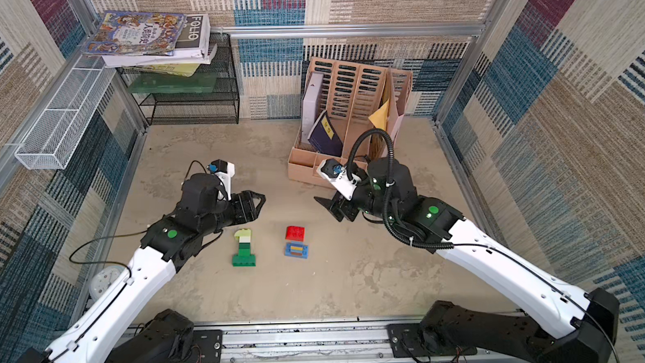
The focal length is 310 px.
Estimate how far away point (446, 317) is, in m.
0.646
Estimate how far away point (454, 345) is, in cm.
63.0
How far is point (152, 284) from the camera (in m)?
0.482
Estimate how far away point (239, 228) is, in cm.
93.7
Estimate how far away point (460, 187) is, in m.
1.046
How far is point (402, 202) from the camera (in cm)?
54.1
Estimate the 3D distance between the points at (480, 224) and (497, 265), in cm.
60.6
